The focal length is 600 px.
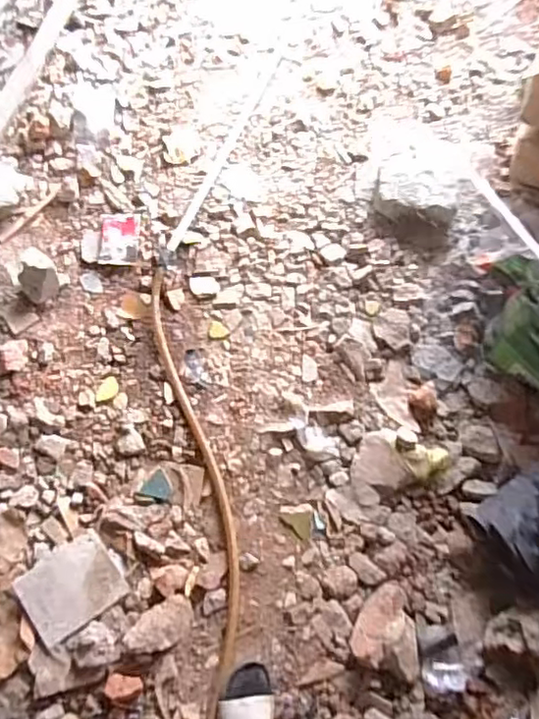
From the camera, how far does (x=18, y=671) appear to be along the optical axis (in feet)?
3.817

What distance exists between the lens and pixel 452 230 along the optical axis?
157.3 centimetres

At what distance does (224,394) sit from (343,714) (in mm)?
674

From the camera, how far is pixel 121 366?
142.7 cm

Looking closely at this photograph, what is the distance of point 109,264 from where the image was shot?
60.48 inches

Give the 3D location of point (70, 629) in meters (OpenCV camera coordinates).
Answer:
(-0.402, 0.537, 1.191)

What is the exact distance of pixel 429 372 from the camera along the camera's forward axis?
4.749 feet

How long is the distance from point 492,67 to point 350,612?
1.582 metres

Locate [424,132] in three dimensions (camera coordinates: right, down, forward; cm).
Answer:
(43.0, -64.5, 172.9)

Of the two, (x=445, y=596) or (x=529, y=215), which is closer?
(x=445, y=596)

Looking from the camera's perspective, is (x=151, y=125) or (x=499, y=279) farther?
(x=151, y=125)

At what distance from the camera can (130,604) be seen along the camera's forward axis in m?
1.227

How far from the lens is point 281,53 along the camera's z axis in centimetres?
189.4

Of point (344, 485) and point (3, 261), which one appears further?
point (3, 261)

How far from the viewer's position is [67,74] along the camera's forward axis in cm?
177.5

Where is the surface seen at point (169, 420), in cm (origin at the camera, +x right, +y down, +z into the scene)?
(-23.4, 13.9, 137.4)

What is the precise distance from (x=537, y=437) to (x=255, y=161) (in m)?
1.007

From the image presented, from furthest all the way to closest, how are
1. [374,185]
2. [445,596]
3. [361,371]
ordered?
[374,185], [361,371], [445,596]

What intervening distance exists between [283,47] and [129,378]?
3.982ft

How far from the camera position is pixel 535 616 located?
1.198m

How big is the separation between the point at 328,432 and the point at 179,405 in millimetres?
345

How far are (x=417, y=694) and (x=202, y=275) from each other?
3.329ft

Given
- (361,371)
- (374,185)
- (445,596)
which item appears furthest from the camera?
(374,185)
